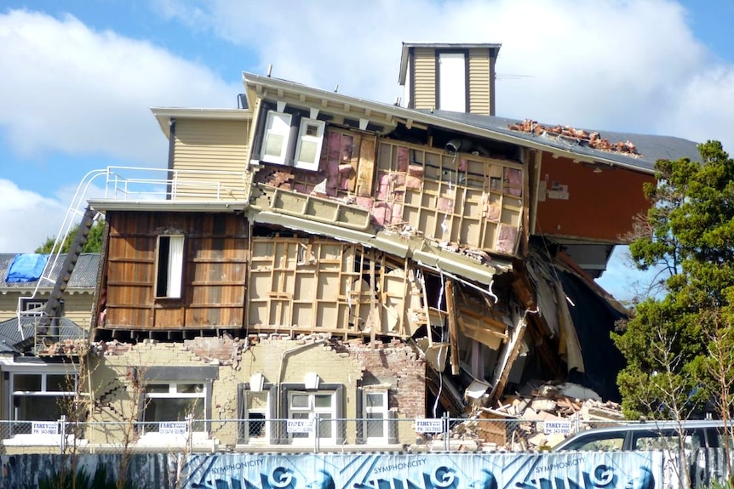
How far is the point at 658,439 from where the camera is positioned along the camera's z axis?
1406 cm

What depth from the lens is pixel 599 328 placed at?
26.2 metres

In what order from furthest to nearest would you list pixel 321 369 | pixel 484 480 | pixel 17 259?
pixel 17 259, pixel 321 369, pixel 484 480

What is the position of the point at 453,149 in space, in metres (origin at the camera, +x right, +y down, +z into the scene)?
(2.18, -2.40, 22.44)

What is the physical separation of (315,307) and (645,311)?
7689 mm

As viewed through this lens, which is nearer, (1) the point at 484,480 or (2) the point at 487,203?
(1) the point at 484,480

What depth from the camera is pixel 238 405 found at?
20969mm

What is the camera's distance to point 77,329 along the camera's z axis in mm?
23875

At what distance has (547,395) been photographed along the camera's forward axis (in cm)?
2203

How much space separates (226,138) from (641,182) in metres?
12.0

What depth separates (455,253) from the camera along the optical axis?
2162 centimetres

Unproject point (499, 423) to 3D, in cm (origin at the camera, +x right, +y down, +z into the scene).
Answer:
(309, 419, 2077)

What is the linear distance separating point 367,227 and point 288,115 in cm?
351

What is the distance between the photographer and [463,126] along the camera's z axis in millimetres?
21453

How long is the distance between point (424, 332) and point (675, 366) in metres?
6.25

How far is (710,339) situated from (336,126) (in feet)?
33.3

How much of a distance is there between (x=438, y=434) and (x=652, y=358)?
5.17m

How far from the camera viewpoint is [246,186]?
74.3 ft

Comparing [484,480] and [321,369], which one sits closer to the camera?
[484,480]

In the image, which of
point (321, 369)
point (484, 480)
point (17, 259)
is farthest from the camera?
point (17, 259)

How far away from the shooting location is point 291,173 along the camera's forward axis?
22203 mm

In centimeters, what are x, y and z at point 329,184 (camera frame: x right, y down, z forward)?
(-95, -149, 2222)

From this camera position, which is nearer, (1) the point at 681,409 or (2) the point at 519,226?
(1) the point at 681,409
